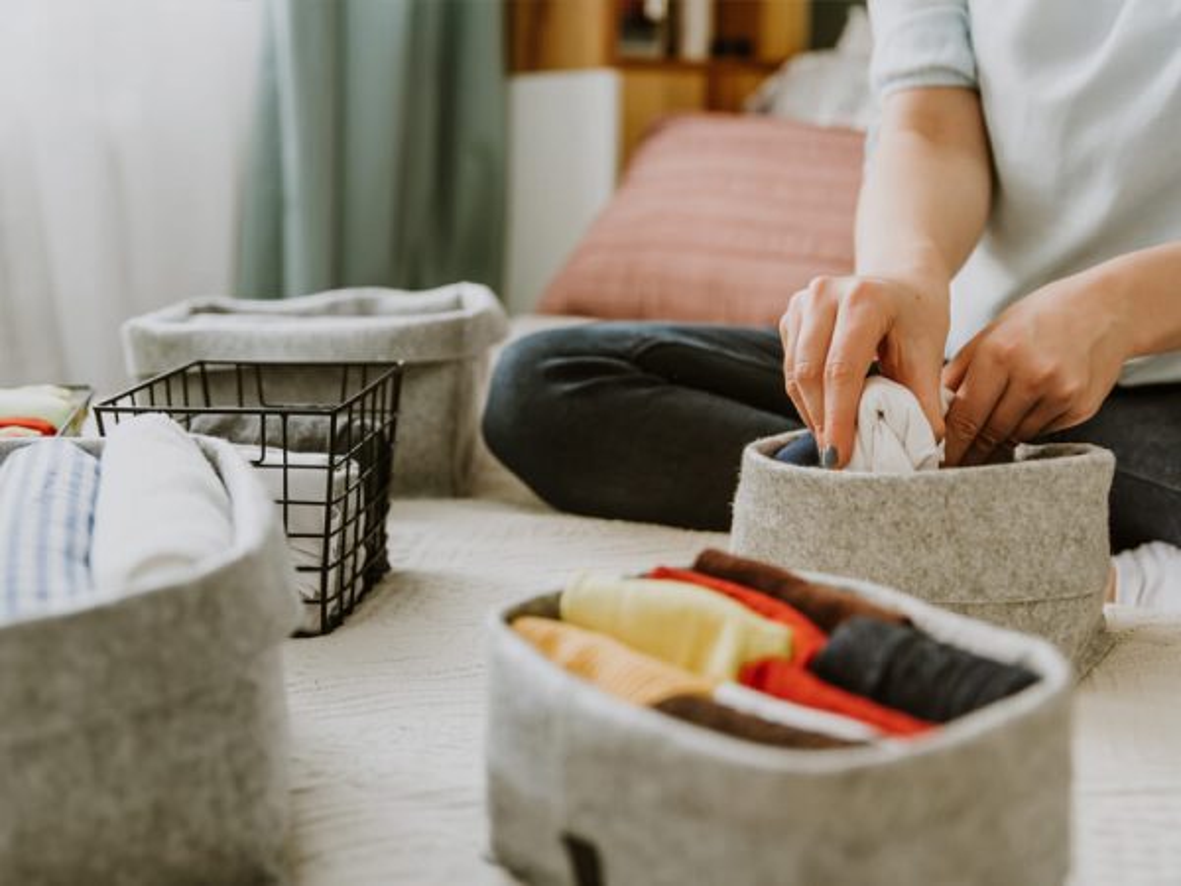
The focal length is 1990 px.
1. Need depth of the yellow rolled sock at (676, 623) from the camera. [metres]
Roughly 0.944 m from the viewpoint.
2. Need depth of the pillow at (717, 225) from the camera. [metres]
Roughly 2.210 m from the viewpoint.
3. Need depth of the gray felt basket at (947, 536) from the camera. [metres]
Roughly 1.107 m from the viewpoint.
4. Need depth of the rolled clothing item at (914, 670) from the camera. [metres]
Roughly 0.882 m from the viewpoint.
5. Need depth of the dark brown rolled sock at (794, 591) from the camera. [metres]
Roughly 0.974 m from the viewpoint.
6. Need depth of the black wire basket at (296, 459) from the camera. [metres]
Roughly 1.295 m from the viewpoint.
